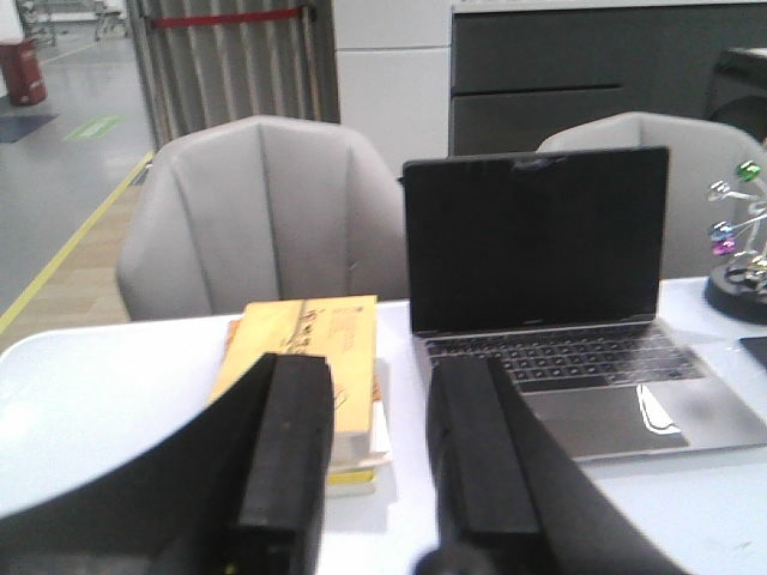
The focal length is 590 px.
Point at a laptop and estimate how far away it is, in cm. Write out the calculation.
Position in the image: (533, 248)
Edge pixels: (570, 153), (595, 458)
Apparent span = √((595 - 570)² + (458 - 153)²) = 306 px
Real span ≈ 31.5 cm
Distance = focal length · real span / apparent span = 590 · 31.5 / 306 = 60.7 cm
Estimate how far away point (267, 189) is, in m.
1.00
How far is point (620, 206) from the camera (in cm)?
66.3
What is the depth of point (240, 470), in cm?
8.1
